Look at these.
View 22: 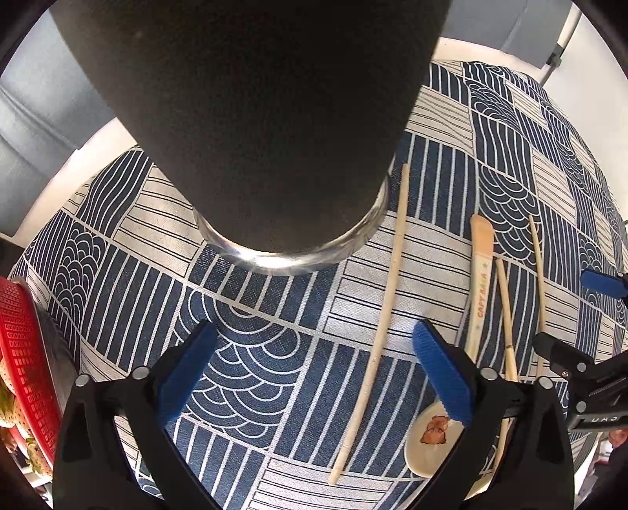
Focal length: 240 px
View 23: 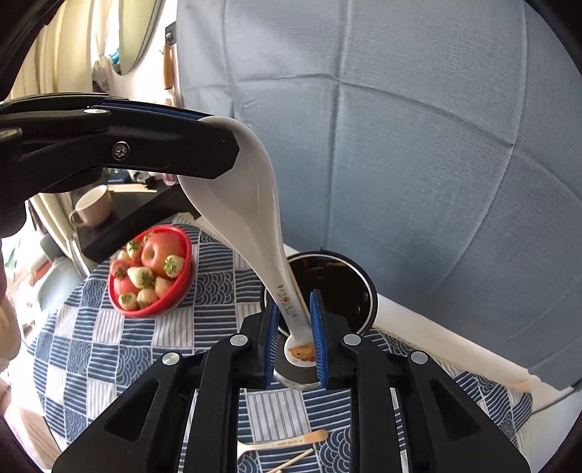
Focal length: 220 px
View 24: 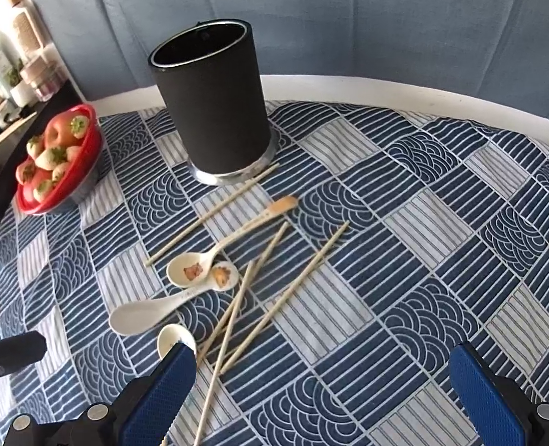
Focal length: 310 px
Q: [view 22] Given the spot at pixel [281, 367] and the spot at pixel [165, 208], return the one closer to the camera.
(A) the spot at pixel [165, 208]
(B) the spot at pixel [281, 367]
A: (B) the spot at pixel [281, 367]
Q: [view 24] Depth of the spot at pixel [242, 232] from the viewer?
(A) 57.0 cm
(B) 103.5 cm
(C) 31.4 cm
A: (C) 31.4 cm
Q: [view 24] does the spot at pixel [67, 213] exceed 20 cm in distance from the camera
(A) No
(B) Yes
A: (B) Yes
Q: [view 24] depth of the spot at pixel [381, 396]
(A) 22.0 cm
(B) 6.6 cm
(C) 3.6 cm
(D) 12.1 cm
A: (A) 22.0 cm
